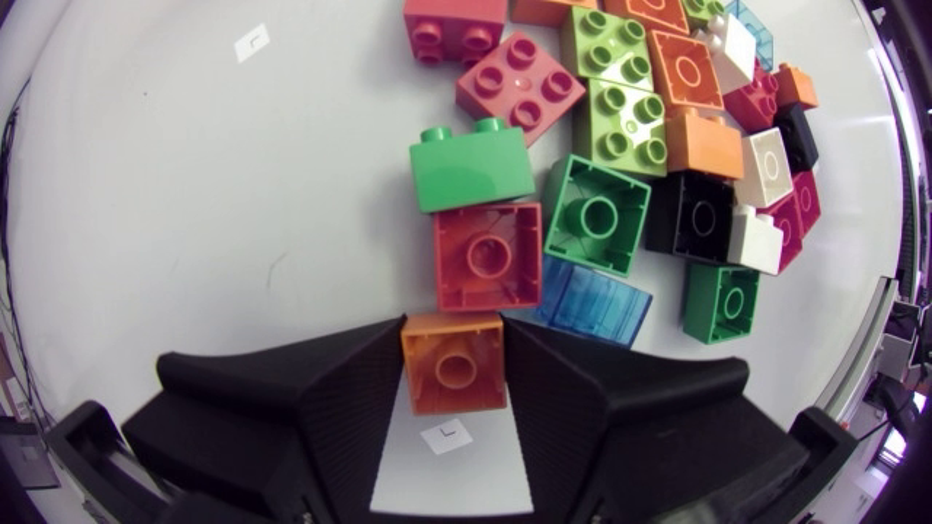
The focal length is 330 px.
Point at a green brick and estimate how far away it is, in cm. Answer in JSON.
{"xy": [471, 168], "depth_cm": 8.5}
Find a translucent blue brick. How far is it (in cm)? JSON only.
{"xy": [593, 306], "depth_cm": 9.2}
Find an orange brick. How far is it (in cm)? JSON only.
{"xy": [704, 143], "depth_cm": 8.5}
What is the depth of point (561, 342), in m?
0.070
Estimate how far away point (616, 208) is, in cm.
10.6
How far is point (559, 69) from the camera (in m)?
0.093
